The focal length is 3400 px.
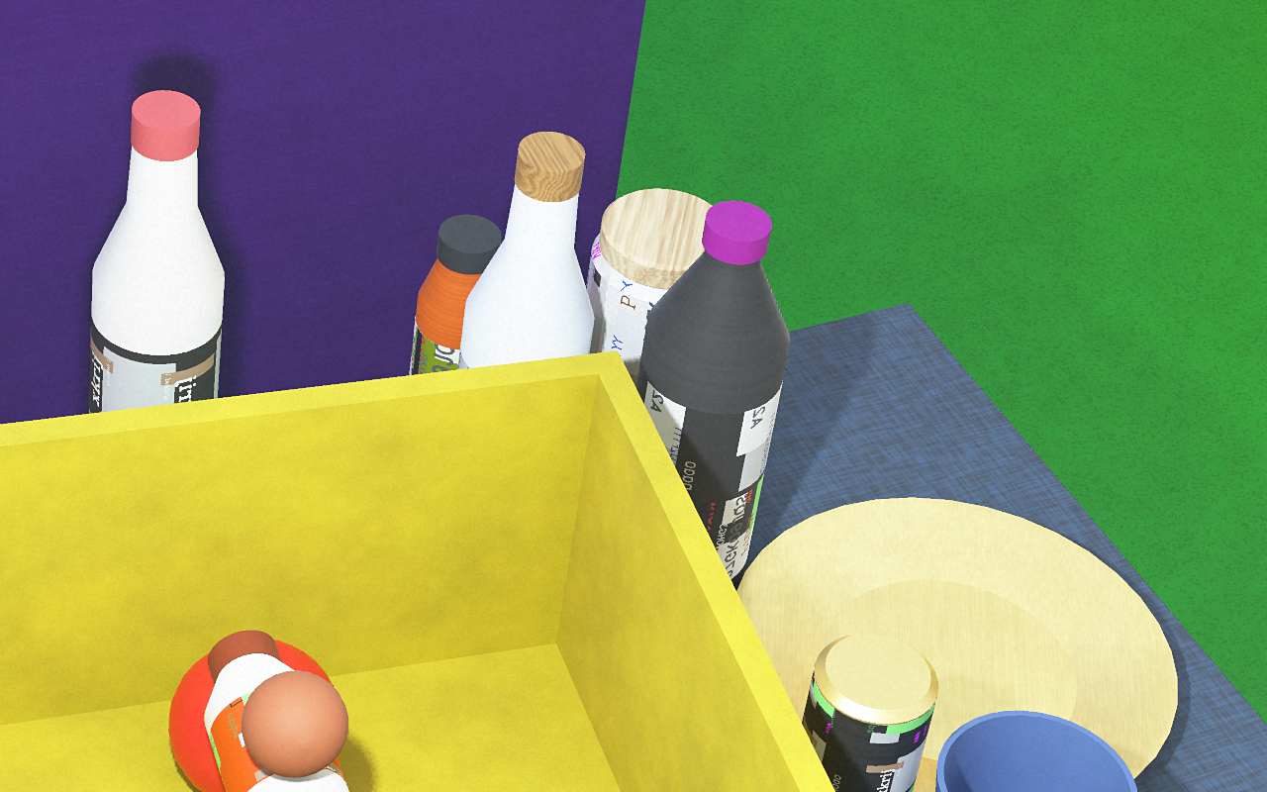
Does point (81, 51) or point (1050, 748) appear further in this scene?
point (81, 51)

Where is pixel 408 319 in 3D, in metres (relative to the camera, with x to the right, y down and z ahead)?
(-0.142, -0.048, 2.144)

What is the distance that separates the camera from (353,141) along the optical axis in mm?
2026

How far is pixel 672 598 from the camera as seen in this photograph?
1435mm

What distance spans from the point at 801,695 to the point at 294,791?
30.9 centimetres

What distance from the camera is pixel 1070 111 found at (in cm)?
331.2

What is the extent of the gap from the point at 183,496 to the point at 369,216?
0.629 meters

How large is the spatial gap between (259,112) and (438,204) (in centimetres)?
15.8

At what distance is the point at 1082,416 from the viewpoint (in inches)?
116.47

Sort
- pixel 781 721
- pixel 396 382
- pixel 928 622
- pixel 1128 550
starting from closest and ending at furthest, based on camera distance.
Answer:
pixel 781 721
pixel 396 382
pixel 928 622
pixel 1128 550

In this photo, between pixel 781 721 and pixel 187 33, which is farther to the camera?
pixel 187 33

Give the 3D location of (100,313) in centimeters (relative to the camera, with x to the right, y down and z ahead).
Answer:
(-24.3, -3.8, 155.1)

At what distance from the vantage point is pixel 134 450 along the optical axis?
143.6cm

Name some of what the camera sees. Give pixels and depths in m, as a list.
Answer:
- plate (969, 618): 1.652 m

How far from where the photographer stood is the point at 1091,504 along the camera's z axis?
2.871m

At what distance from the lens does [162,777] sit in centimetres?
150.6

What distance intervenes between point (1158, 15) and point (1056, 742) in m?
2.078

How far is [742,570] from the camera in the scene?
164.4cm
